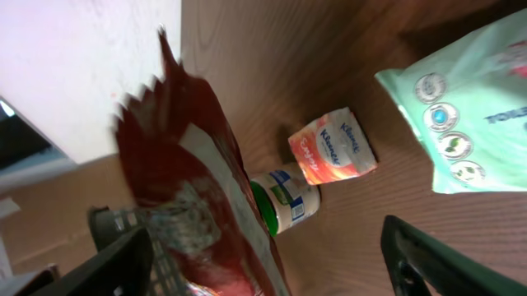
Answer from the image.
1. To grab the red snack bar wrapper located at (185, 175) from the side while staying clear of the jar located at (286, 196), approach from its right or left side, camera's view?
left
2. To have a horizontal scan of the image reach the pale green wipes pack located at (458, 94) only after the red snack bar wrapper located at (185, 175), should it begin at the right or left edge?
left
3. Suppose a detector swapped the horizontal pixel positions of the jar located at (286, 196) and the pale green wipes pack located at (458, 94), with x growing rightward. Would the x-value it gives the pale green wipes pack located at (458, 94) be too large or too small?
too small
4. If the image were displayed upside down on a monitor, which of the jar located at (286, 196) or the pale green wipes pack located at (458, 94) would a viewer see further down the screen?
the pale green wipes pack
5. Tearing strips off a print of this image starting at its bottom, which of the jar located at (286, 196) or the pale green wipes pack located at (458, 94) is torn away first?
the jar
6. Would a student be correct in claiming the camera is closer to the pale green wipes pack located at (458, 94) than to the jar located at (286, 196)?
yes
